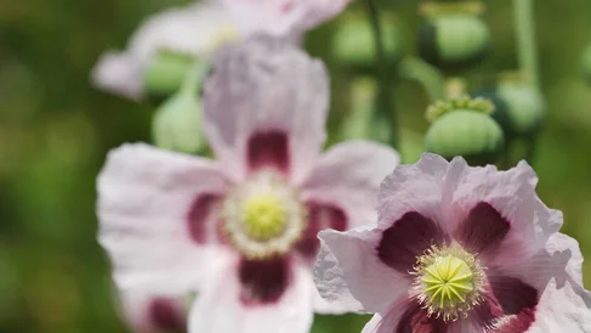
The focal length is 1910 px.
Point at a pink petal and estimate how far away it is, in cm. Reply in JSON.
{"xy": [536, 321], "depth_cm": 53.5}
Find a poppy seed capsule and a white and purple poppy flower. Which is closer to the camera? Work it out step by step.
Poppy seed capsule: at (466, 136), depth ≈ 54.9 cm
White and purple poppy flower: at (243, 213), depth ≈ 64.5 cm
Compare the depths: 54.9 < 64.5
Answer: poppy seed capsule
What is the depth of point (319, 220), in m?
0.64
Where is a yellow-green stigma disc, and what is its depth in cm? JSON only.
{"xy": [447, 282], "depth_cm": 53.8}
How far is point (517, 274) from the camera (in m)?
0.54
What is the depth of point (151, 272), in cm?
61.6
